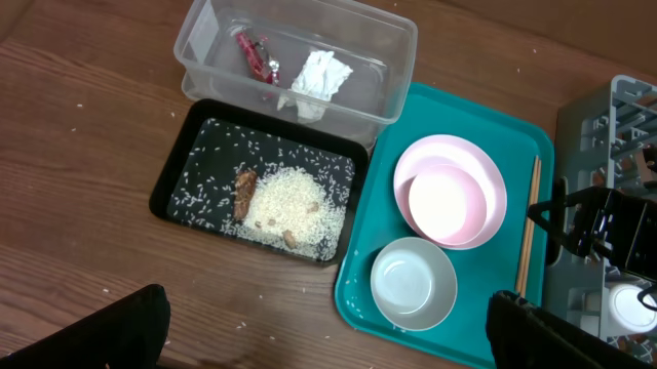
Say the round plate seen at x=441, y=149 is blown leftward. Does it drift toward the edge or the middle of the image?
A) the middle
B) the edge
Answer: A) the middle
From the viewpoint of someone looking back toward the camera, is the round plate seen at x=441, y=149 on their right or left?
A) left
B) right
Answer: A) left
